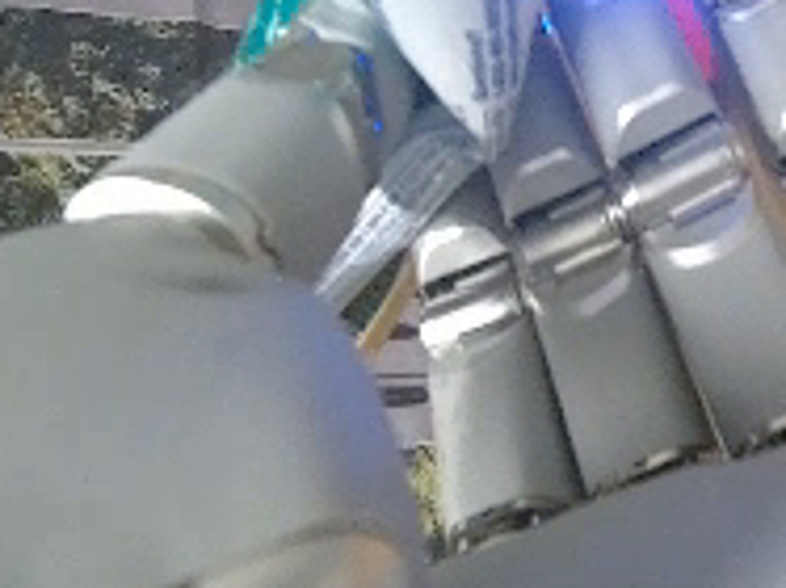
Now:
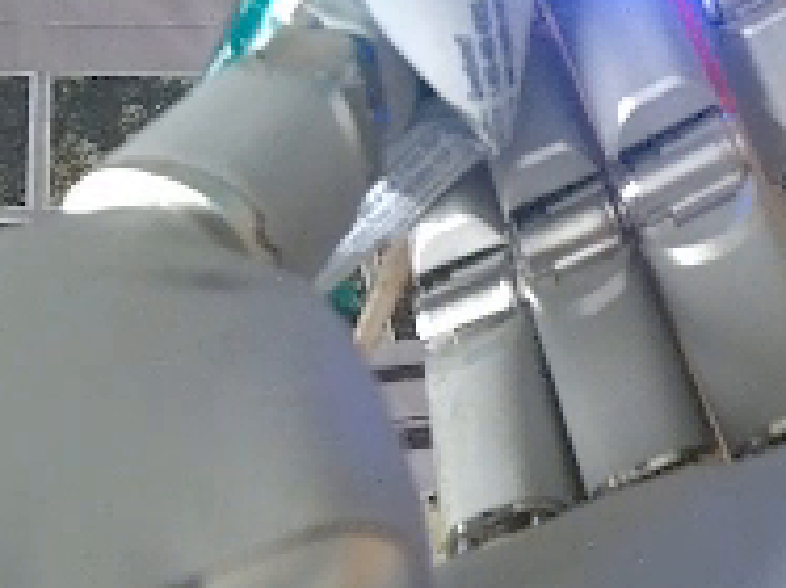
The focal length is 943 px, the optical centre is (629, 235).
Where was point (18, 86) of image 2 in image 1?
out of view
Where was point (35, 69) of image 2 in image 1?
out of view
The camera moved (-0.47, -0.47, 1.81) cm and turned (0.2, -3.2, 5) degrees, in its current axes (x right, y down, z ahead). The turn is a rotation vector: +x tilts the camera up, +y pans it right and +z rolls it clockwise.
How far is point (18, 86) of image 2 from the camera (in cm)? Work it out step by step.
Same point in image 1: out of view, so can't triangulate
Depth by eye ≈ 64.5 cm
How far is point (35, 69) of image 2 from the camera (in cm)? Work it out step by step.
Same point in image 1: out of view, so can't triangulate
Depth by eye ≈ 65.7 cm
